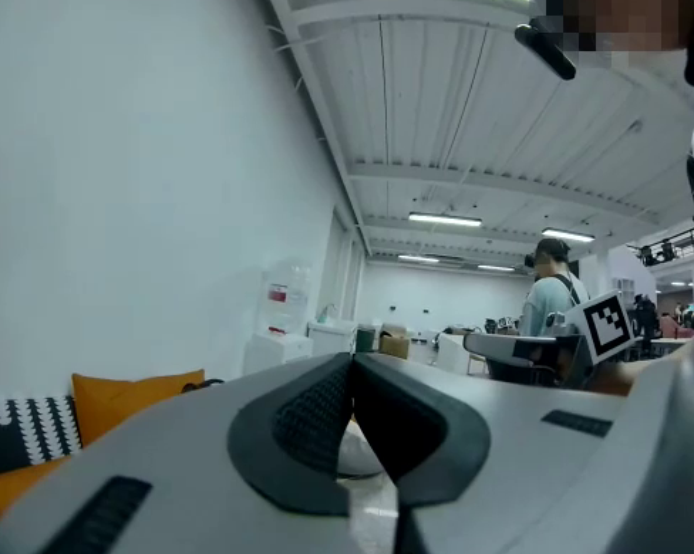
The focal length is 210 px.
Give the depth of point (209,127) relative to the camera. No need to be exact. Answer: 78 centimetres.
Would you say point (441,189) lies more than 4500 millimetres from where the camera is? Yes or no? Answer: No.
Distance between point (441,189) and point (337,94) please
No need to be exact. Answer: 208 centimetres.
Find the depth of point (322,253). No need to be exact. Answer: 267 centimetres.
